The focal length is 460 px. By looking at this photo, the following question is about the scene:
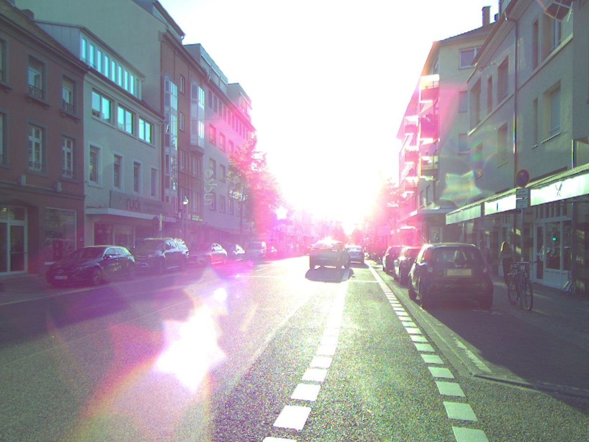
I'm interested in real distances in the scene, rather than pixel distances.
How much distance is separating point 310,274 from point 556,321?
10817 millimetres

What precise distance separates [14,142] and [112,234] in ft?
27.9

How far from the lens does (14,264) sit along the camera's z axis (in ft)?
64.1

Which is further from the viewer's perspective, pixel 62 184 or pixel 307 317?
pixel 62 184

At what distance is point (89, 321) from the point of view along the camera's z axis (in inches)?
309

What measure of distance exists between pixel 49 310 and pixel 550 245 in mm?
15836

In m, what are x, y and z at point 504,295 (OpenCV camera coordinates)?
(5.58, 1.92, 12.74)

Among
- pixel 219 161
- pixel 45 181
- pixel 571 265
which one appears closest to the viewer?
pixel 571 265

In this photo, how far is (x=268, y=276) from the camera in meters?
17.4

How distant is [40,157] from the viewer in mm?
20084

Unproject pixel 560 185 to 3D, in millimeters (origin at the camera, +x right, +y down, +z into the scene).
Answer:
(6617, -825, 12167)

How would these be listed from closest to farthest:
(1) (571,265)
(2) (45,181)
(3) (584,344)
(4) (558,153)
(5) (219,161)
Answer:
(3) (584,344) < (1) (571,265) < (4) (558,153) < (2) (45,181) < (5) (219,161)

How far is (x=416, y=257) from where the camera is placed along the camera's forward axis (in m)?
12.2

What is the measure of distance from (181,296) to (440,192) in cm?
2925

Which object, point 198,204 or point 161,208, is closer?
point 161,208

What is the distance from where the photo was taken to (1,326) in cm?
722

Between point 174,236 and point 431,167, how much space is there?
20.8 meters

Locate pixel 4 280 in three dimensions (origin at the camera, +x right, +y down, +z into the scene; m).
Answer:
(-10.51, 2.05, 16.05)

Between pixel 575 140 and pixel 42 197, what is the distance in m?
20.2

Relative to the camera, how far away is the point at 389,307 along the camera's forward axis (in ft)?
35.5

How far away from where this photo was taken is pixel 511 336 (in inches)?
307

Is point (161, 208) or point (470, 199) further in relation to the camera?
point (161, 208)

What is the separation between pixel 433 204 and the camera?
35108 mm
